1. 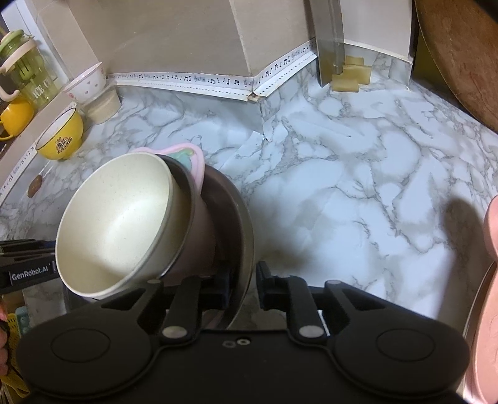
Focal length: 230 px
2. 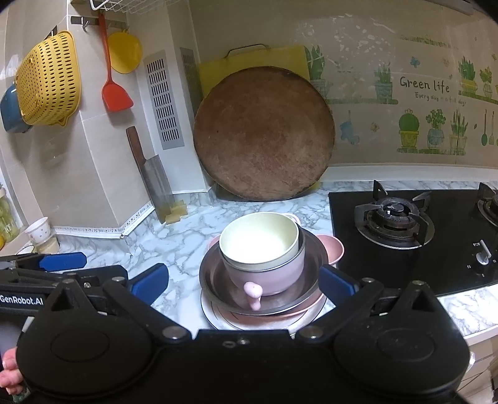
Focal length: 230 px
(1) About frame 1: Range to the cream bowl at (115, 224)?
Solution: Its depth is about 167 mm.
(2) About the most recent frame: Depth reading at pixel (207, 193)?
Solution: That's 699 mm.
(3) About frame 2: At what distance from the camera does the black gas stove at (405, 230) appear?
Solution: 409 mm from the camera.
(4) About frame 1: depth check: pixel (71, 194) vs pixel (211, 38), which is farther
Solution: Pixel (71, 194).
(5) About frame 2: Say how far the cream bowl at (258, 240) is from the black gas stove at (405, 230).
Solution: Looks like 325 mm.
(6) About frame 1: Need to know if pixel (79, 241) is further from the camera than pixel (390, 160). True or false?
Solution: False
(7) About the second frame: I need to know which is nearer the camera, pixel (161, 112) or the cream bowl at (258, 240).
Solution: That would be the cream bowl at (258, 240).
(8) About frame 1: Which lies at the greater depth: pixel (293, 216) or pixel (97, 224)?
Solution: Pixel (293, 216) is farther.
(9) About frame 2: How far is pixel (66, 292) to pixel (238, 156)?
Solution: Around 586 mm.
